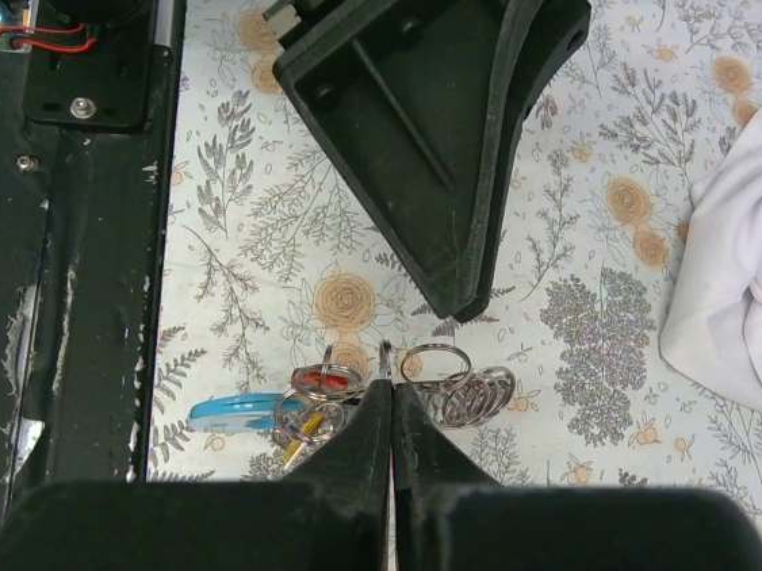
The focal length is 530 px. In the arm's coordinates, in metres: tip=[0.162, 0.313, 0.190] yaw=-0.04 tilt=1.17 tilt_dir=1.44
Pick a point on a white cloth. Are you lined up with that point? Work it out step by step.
White cloth: at (745, 328)
Going straight down, the gripper lands at: (340, 444)
Offset right in the picture ≈ 0.297 m
Offset up in the picture ≈ 0.086 m
Picture right, in the arm's axes = (cos(yaw), sin(yaw)) = (cos(-0.04), sin(-0.04)) = (0.999, -0.040)
Picture up, in the arm's axes = (-sin(yaw), cos(yaw)) = (0.040, 0.999)
Move = offset right * picture right + offset up * picture up = 0.297 * (0.999, -0.040) + 0.086 * (0.040, 0.999) = (0.300, 0.074) m
Goal = tip + move = (0.162, 0.313) + (0.300, 0.074) = (0.462, 0.387) m
Distance to move = sqrt(0.300^2 + 0.074^2) = 0.309 m
Lined up (within 0.02 m)? 0.309 >= 0.02, so no
